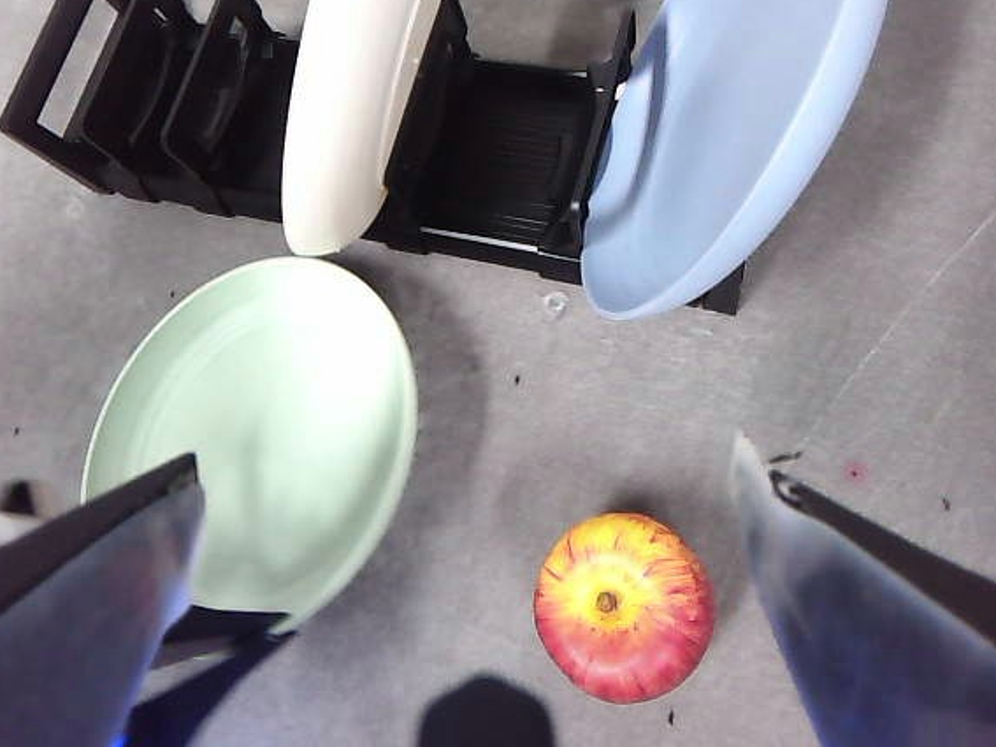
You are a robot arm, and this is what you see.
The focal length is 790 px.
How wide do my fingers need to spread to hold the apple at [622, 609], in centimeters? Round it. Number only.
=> 7
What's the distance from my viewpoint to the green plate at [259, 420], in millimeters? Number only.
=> 429
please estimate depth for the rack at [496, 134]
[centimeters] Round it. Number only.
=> 44
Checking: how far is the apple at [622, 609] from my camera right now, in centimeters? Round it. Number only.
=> 30
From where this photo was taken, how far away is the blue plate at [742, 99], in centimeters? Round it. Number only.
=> 31
